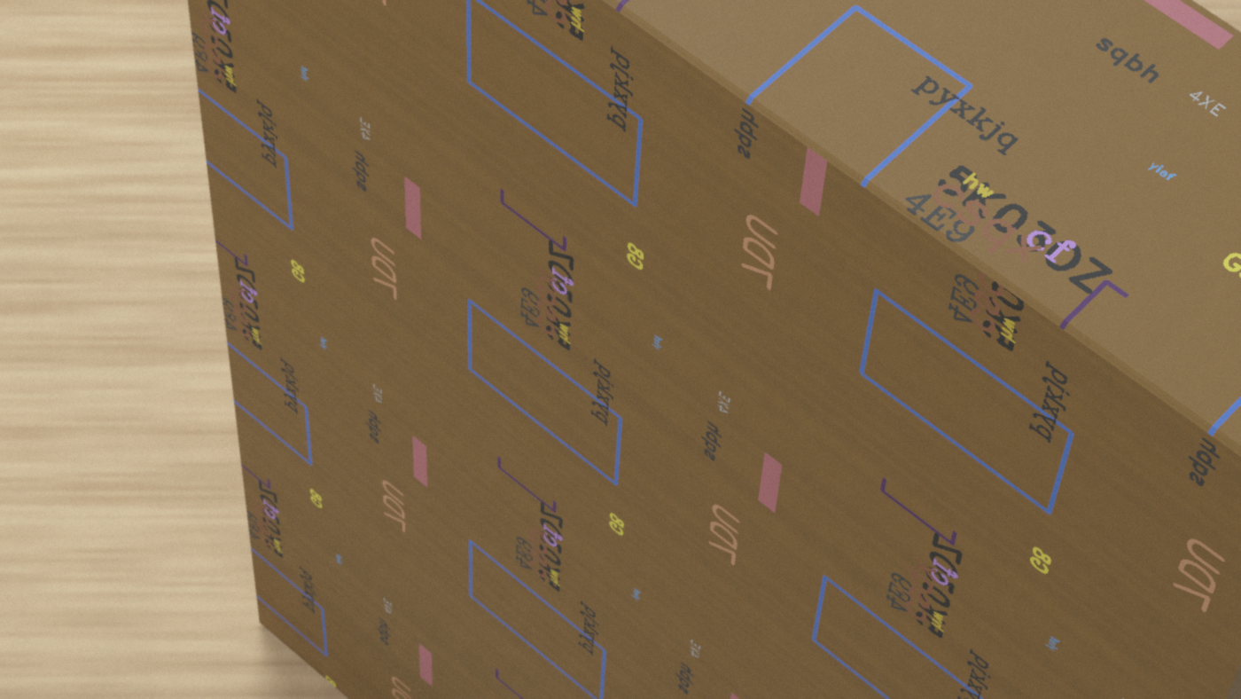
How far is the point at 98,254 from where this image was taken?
0.75 m

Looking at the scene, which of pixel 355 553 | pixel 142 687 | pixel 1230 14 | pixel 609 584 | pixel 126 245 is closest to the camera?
pixel 609 584

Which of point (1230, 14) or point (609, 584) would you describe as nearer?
point (609, 584)

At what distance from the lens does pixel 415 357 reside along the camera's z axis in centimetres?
54.6

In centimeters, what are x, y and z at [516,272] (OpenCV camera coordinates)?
(-1.7, -1.2, 49.9)

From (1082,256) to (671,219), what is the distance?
0.232 ft

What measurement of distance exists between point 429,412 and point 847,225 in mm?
152

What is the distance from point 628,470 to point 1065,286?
0.418ft

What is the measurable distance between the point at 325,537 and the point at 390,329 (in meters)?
0.10

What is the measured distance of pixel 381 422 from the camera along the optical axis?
575 millimetres

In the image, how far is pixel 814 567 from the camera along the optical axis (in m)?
0.49

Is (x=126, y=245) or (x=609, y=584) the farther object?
(x=126, y=245)

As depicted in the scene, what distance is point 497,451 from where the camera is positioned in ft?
1.79

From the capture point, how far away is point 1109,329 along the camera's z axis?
1.313ft

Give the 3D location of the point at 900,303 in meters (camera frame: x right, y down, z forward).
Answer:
(0.038, -0.006, 0.424)

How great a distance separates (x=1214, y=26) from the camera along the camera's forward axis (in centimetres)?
43.0

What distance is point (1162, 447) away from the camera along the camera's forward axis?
1.318 ft

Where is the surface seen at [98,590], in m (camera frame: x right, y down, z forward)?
(-0.116, 0.053, 0.696)

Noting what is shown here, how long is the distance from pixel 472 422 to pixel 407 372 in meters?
0.02

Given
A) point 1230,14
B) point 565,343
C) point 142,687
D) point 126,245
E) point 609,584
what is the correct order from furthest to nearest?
point 1230,14
point 126,245
point 142,687
point 609,584
point 565,343

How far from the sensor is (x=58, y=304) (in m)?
0.74

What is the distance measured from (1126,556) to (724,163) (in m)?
0.08
